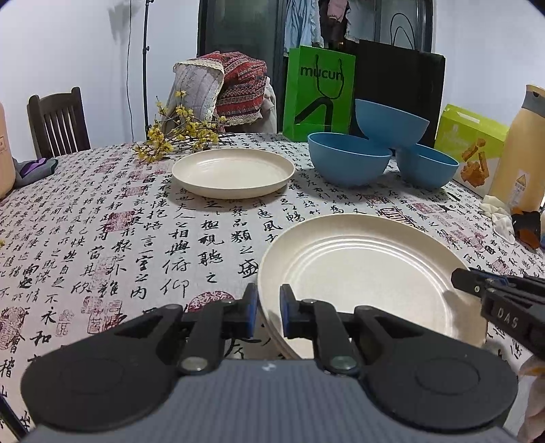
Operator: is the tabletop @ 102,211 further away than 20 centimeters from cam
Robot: Yes.
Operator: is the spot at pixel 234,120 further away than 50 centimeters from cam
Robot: Yes.
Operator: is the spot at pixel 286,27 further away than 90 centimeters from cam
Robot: Yes.
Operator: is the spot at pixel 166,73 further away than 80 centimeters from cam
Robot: Yes.
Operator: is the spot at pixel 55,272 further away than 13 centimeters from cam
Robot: Yes.
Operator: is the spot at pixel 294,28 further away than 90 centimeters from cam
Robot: Yes.
